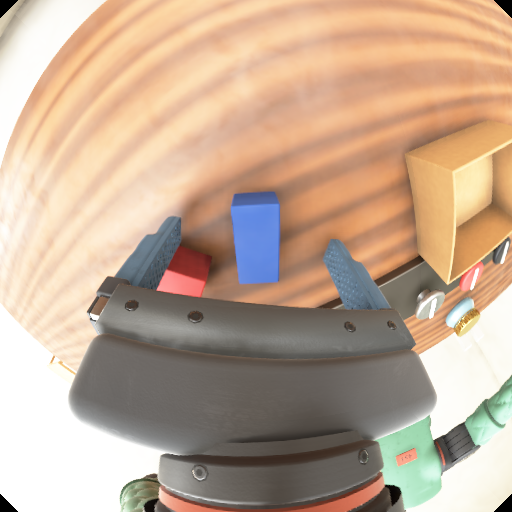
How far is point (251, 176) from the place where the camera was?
139mm

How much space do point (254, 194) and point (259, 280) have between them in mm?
62

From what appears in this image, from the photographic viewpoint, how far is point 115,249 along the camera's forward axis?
6.62 inches

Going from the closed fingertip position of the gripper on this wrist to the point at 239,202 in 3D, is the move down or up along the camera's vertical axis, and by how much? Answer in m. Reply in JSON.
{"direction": "up", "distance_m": 0.021}

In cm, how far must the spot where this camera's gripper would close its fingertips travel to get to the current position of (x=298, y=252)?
4.4

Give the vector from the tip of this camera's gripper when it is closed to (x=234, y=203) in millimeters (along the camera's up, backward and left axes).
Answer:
(20, 26, 14)

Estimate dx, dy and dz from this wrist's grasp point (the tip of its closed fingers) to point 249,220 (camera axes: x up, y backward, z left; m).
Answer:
(0.009, 0.024, 0.004)

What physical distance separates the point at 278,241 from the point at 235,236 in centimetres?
2.8

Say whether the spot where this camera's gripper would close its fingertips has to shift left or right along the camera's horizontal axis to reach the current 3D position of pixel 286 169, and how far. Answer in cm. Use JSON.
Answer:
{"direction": "right", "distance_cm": 2.1}

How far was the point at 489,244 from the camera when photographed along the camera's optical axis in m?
0.119

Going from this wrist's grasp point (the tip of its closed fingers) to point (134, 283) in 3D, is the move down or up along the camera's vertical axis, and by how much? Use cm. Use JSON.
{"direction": "down", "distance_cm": 2.4}

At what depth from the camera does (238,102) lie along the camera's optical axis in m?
0.110

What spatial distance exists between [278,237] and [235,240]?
2.8 cm

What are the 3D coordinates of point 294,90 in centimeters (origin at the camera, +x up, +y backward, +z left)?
(10.7, -10.5, -2.5)

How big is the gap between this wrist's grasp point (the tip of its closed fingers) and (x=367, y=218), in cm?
9.6

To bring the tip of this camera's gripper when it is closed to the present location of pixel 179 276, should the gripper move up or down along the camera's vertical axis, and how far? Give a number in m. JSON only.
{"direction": "down", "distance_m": 0.027}

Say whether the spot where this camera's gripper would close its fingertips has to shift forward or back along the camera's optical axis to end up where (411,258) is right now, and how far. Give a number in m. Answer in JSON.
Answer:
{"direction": "forward", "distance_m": 0.032}

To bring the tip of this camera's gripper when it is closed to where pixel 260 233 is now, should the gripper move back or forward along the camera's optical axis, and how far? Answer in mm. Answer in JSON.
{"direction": "back", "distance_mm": 19}

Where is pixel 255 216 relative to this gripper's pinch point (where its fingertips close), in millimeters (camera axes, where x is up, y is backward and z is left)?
(12, 25, 1)

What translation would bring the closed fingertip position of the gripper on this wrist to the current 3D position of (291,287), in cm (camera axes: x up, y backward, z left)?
(-4.3, -4.6, -3.4)
